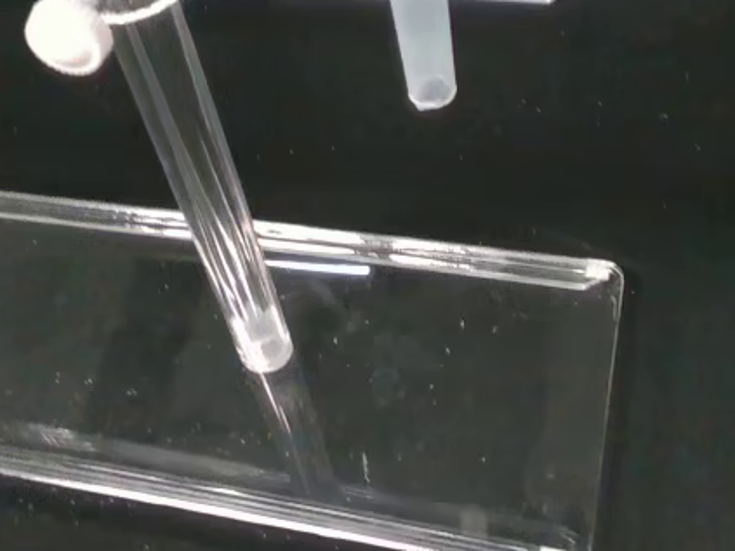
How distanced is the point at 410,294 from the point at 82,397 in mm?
103

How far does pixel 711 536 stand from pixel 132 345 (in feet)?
0.563

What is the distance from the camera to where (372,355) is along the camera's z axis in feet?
1.026

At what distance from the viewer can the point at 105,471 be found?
0.987 ft

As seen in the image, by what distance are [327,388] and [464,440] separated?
0.140 feet

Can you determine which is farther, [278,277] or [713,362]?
[278,277]

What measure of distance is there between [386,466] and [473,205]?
0.096 meters

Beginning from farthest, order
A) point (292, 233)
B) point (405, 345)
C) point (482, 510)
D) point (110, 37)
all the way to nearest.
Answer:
point (292, 233) → point (405, 345) → point (482, 510) → point (110, 37)

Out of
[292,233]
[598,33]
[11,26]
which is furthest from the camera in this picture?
[11,26]

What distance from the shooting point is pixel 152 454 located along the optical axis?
0.302 metres

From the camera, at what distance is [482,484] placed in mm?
285

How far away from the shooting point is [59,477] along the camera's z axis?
30.2 centimetres

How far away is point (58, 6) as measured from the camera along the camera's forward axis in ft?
0.588

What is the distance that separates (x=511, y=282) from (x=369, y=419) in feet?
0.204

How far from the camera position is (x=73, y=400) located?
31.6 cm

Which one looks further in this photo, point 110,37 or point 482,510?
point 482,510

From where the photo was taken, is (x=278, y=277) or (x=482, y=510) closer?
(x=482, y=510)

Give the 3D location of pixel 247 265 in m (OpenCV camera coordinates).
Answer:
(-0.031, -0.003, 0.275)

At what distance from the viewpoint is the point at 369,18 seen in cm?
40.7

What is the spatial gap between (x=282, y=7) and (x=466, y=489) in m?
0.218

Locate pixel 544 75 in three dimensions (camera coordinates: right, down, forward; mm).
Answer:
(63, -71, 377)

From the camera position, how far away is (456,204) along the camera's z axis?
0.346 metres

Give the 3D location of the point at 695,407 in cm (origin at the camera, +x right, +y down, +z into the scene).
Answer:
(8.9, 3.6, 29.3)
